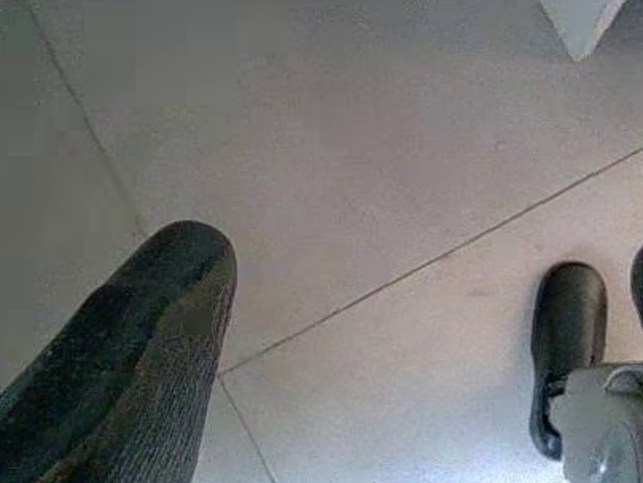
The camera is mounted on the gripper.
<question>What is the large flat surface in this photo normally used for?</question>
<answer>Walking or standing on</answer>
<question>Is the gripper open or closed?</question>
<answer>It can't be told for sure, because no clear pair of gripper jaws can be made out.</answer>
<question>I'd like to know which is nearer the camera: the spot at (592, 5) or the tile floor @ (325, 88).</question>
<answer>It's the spot at (592, 5).</answer>
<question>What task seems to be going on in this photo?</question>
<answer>No clear task visible</answer>
